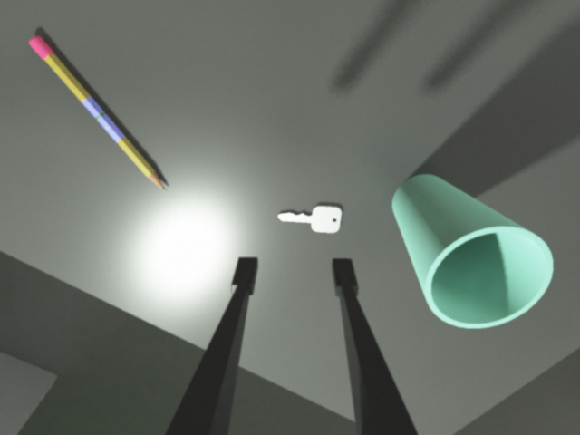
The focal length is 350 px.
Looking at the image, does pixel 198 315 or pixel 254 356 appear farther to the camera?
pixel 254 356

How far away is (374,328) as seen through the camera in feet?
1.12

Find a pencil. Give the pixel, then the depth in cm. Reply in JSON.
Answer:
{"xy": [93, 108], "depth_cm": 24.6}

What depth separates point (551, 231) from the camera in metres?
0.29

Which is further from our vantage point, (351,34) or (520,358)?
(520,358)

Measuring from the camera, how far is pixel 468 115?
252 millimetres

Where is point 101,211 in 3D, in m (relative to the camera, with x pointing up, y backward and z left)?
(0.005, -0.290, 0.157)

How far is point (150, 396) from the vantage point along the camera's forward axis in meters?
1.70

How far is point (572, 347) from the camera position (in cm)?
35.0

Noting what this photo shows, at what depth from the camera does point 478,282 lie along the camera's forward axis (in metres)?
0.22

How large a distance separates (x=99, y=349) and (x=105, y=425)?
550mm

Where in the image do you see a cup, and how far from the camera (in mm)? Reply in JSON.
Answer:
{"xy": [476, 266], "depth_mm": 230}

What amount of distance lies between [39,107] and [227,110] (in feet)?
0.45

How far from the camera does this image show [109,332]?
152.1 centimetres

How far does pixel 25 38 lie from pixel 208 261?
0.21 metres

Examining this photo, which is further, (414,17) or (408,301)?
(408,301)

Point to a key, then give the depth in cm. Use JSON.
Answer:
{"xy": [318, 217], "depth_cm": 28.6}

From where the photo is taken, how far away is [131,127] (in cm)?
25.9

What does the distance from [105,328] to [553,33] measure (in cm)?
172.4

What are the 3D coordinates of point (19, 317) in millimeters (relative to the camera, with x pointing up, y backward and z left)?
(-431, -1491, 1165)
